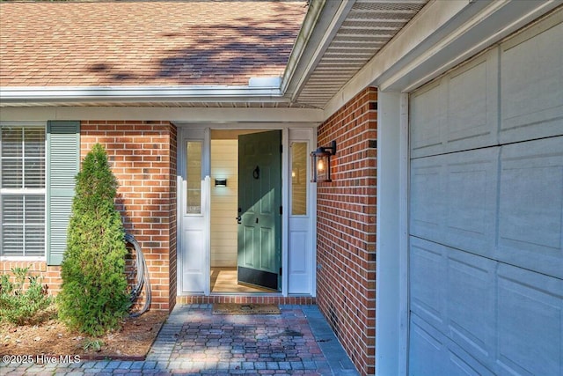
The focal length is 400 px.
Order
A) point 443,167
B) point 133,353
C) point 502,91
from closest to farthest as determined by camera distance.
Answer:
point 502,91 < point 443,167 < point 133,353

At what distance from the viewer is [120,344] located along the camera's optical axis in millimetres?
3711

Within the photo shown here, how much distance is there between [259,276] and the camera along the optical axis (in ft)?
18.1

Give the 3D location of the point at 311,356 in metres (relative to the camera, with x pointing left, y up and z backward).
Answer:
(-0.27, -1.50, -3.58)

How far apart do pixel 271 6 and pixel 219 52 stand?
8.14 ft

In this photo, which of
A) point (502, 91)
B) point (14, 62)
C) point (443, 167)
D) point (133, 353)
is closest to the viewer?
point (502, 91)

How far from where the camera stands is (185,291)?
5.18 meters

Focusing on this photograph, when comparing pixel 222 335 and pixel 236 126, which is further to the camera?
pixel 236 126

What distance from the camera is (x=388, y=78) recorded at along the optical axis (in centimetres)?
283

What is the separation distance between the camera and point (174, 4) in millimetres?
6938

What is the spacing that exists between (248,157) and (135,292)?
2.37 metres

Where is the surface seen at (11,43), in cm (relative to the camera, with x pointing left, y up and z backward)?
(344, 184, -512)

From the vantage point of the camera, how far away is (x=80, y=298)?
387 cm

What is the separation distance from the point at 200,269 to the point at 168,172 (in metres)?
1.36

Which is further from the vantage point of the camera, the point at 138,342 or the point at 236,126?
the point at 236,126

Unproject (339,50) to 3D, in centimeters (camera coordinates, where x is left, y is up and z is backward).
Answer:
(-38, 90, -263)

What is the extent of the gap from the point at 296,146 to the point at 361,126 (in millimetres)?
2026

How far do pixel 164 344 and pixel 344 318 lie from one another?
1.71 metres

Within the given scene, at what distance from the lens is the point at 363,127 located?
3207 millimetres

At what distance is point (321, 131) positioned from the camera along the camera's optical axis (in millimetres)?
4918

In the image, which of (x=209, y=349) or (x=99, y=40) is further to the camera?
(x=99, y=40)

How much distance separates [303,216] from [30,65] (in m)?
3.64

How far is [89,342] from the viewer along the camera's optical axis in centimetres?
366
